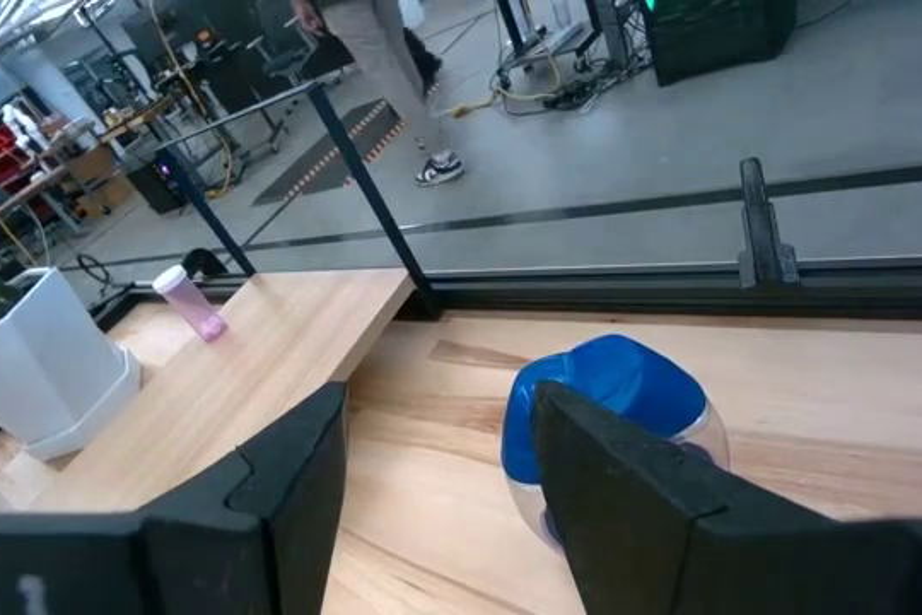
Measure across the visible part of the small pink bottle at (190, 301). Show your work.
Actual span ≈ 6.5 cm
Edge pixels: (163, 274), (221, 332)
Span in pixels = sqrt((221 - 163)^2 + (332 - 274)^2) = 82 px
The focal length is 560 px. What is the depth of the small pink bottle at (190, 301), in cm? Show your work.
Distance = focal length * actual span / span in pixels = 560 * 6.5 / 82 = 44.4 cm
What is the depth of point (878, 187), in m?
1.242
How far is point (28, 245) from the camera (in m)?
4.249
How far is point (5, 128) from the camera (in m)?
3.726
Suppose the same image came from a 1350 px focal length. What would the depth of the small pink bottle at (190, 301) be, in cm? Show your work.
Distance = focal length * actual span / span in pixels = 1350 * 6.5 / 82 = 107.0 cm
